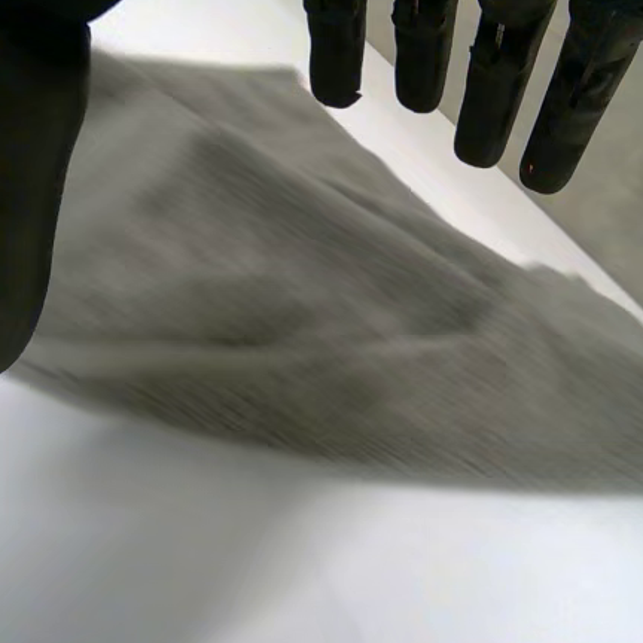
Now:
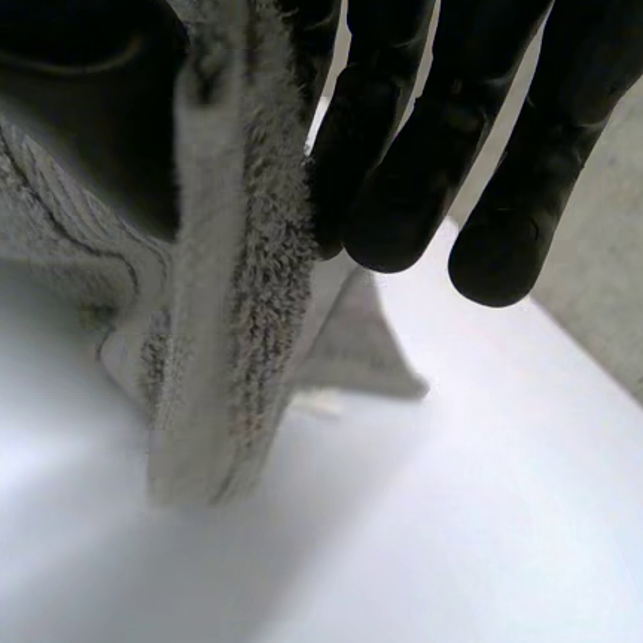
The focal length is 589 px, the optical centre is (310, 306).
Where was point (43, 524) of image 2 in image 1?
out of view
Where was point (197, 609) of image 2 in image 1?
out of view
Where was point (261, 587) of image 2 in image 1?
out of view
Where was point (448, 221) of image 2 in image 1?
out of view
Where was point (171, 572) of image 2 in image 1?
out of view
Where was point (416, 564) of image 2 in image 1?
out of view
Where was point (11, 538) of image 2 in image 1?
out of view
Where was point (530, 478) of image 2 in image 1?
out of view
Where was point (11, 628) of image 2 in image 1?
out of view
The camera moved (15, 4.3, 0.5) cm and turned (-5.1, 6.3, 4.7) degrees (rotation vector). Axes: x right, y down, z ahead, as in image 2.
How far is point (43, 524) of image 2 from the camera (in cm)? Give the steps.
In image 1: out of view, so can't triangulate
Estimated depth ≈ 19.8 cm
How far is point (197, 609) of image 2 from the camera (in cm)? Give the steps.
In image 1: out of view, so can't triangulate
Estimated depth ≈ 20.4 cm
